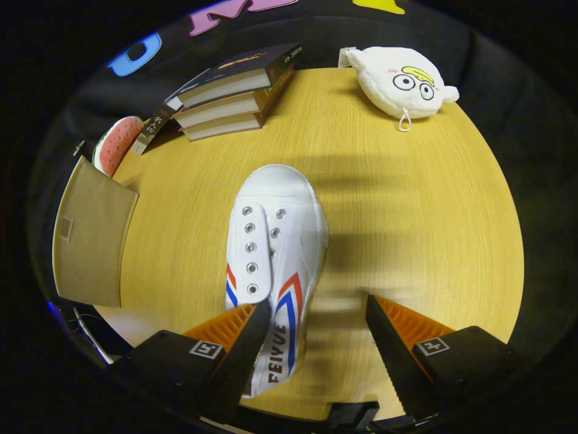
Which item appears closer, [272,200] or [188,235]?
[272,200]

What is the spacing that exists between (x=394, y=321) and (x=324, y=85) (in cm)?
45.5

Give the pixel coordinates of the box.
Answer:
(91, 241)

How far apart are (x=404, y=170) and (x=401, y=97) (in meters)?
0.126

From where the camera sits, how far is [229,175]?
0.267m

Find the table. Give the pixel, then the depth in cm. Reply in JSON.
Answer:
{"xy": [410, 241], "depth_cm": 17.3}

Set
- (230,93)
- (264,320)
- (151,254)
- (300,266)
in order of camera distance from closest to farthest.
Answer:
(264,320) → (300,266) → (230,93) → (151,254)

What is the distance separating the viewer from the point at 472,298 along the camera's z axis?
125 mm

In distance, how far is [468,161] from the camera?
7.29 inches

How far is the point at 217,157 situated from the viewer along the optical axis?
29.2 centimetres

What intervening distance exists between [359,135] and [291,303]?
24.9 cm

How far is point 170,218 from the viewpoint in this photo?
0.880 feet

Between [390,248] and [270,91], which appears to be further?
[270,91]

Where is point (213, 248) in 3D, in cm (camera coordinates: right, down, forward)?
(-9.3, 4.3, 22.7)

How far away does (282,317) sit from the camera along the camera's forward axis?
130 mm

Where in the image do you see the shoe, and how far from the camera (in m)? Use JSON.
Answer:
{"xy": [275, 253], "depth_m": 0.153}

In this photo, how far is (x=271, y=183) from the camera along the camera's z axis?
18.3cm

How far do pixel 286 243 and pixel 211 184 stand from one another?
0.178m

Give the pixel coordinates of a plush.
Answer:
[401,81]

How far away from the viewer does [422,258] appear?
16.2 centimetres

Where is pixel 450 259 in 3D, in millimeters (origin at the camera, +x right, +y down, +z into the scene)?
(167, 51, 152)
